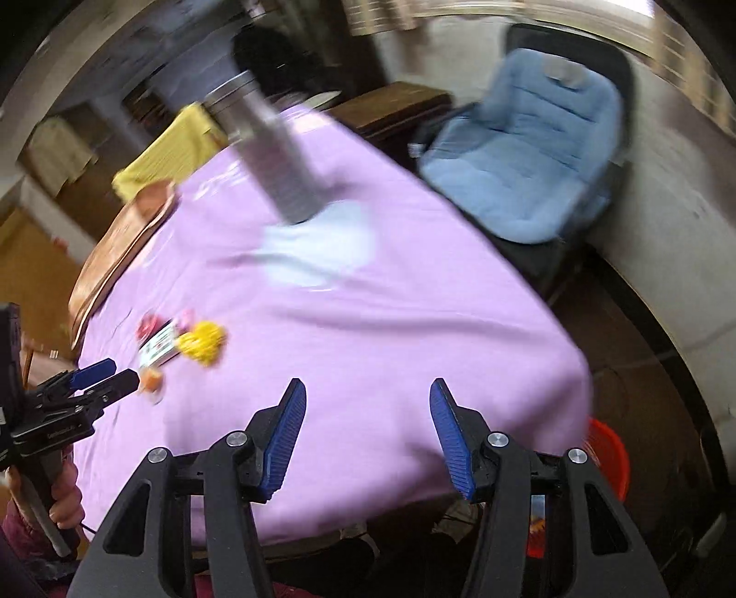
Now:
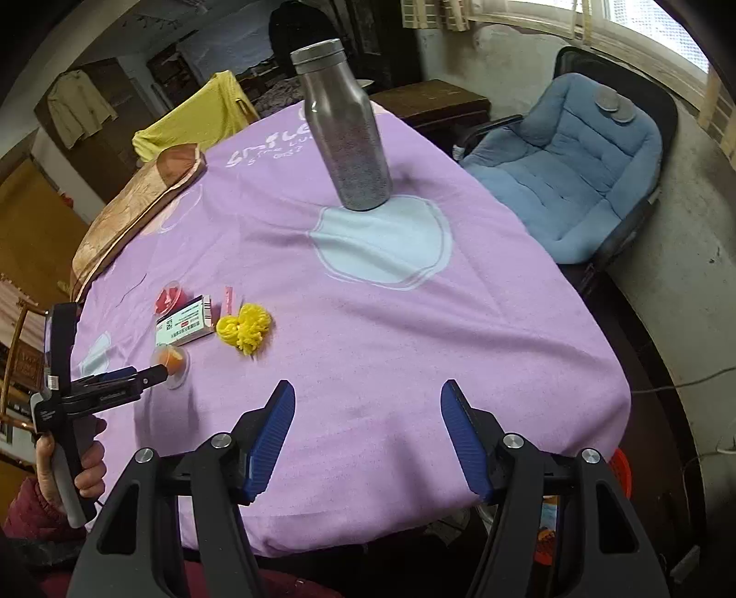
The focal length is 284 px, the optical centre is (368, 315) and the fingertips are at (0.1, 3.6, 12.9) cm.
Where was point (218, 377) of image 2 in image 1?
[186, 388]
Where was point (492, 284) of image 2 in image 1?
[411, 271]
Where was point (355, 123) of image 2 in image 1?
[271, 144]
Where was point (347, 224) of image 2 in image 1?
[284, 237]
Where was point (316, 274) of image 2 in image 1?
[258, 287]
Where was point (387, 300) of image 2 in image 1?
[312, 302]
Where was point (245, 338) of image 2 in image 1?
[201, 351]
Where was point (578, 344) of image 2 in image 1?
[507, 320]
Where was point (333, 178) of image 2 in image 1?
[271, 196]
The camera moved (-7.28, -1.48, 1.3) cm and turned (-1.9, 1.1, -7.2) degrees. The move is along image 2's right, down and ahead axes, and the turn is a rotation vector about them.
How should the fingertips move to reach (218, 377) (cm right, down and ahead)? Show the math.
In image 1: (186, 388)
Lens distortion: too large to triangulate
Depth ~ 27.0 cm
Right of the camera ~ -16.2 cm
Down from the camera ~ 6.7 cm
From the fingertips = (right, down, depth) - fingertips = (-16.2, 6.7, 27.0) - (0.1, 3.6, 12.9) = (-16.3, 3.1, 14.1) cm
Between the fingers? no
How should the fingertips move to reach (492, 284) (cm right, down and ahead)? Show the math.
In image 1: (411, 271)
Lens distortion: too large to triangulate
Depth ~ 23.7 cm
Right of the camera ~ 11.1 cm
Down from the camera ~ -2.8 cm
From the fingertips = (right, down, depth) - fingertips = (11.1, -2.8, 23.7) - (0.1, 3.6, 12.9) = (11.0, -6.4, 10.8) cm
Between the fingers? no
